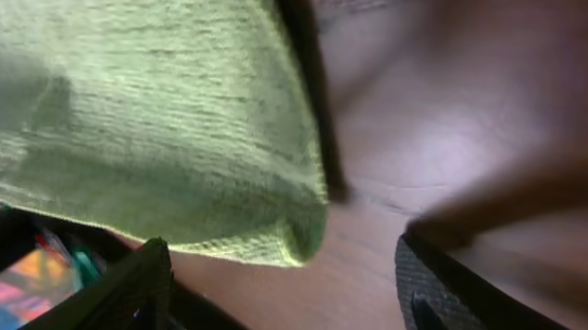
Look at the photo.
Query: Is it a move to the right to line the TCP up with the green cloth at pixel (124,119)? Yes or no?
Result: No
Query: in my own camera frame should I move up or down so I'm pointing straight at the green cloth at pixel (124,119)
Result: Up
Query: How far should I advance the hand so its fingertips are level with the green cloth at pixel (124,119), in centimeters?
Result: 5.7 cm
